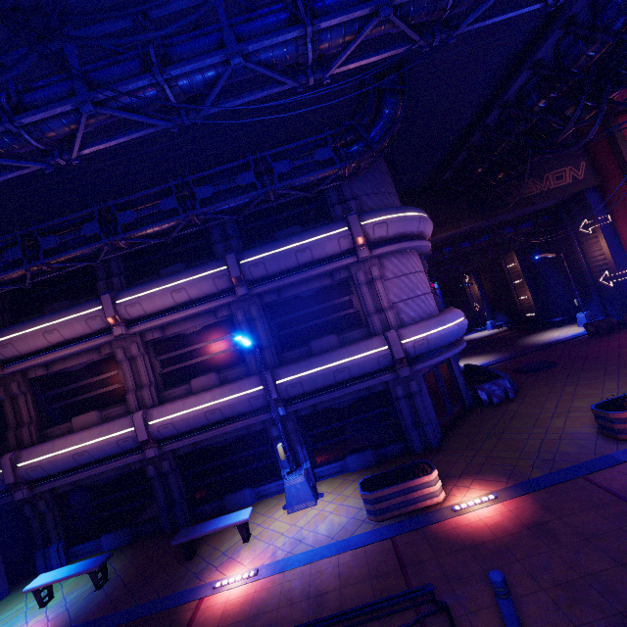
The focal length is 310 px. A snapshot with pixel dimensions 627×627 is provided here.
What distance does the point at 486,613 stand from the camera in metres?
5.33

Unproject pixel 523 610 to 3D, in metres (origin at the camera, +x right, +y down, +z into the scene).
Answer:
(3.48, 4.92, 5.19)

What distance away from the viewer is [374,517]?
855 centimetres

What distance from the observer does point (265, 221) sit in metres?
13.2

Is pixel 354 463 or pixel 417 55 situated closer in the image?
pixel 417 55

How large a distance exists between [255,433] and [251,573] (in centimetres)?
497

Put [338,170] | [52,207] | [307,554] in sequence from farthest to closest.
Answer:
[52,207], [338,170], [307,554]

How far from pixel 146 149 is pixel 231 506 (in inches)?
512

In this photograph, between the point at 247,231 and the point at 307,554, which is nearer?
the point at 307,554

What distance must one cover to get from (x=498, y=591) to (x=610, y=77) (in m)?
15.3

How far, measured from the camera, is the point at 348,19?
5039mm

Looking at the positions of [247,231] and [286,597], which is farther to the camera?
[247,231]

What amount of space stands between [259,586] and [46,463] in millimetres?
9313

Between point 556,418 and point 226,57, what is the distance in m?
14.1

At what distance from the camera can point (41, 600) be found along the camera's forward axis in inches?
381

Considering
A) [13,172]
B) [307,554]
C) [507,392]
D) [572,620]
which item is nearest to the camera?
[572,620]

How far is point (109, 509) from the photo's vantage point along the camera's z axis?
12555 mm

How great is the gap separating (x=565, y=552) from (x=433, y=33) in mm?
10166

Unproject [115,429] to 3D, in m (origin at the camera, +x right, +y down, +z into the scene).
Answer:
(-7.31, 4.28, 11.55)

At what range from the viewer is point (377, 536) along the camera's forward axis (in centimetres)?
805

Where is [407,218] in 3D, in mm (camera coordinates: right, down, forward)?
(3693, -3732, 12375)

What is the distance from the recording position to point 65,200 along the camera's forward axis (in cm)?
1113

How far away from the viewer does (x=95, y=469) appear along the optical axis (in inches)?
462
